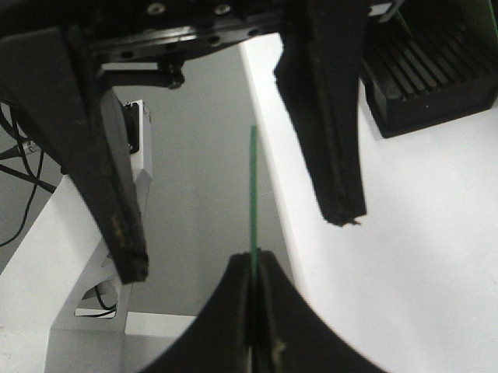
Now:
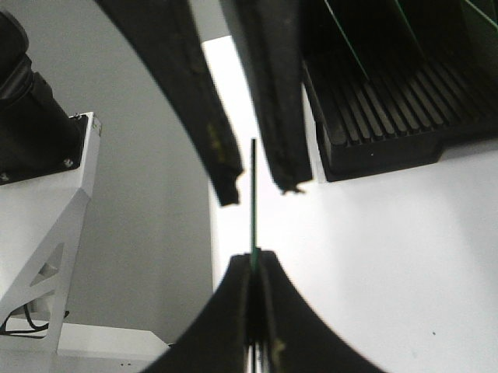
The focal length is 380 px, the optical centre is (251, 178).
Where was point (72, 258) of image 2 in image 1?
hidden
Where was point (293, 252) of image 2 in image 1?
hidden
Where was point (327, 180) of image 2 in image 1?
[383, 137]
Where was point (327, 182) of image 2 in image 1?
[383, 138]
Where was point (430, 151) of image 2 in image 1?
[483, 98]
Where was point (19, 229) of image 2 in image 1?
[88, 213]
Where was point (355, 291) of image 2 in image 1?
[429, 231]
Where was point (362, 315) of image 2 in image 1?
[440, 252]
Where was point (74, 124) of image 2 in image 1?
[128, 112]
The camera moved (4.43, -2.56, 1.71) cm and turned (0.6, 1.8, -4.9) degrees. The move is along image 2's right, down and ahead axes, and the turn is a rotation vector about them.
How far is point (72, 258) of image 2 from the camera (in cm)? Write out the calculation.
Match in image 1: hidden, so can't triangulate
Depth: about 42.3 cm
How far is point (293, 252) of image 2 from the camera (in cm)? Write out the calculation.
Match in image 1: hidden, so can't triangulate
Depth: about 29.6 cm
